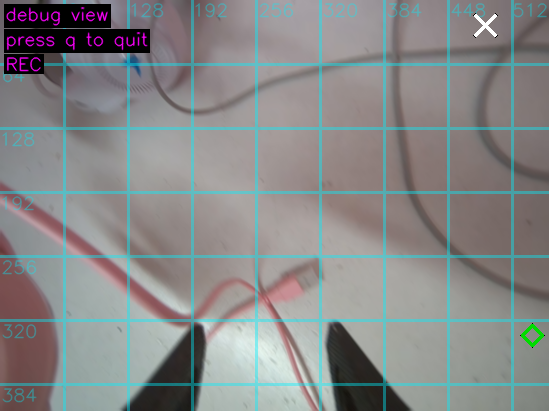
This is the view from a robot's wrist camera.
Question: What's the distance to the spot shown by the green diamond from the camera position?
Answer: Roughly 152mm

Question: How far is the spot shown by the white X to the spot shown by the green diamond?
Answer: Roughly 198mm

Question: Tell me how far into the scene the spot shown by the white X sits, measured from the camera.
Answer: Roughly 170mm

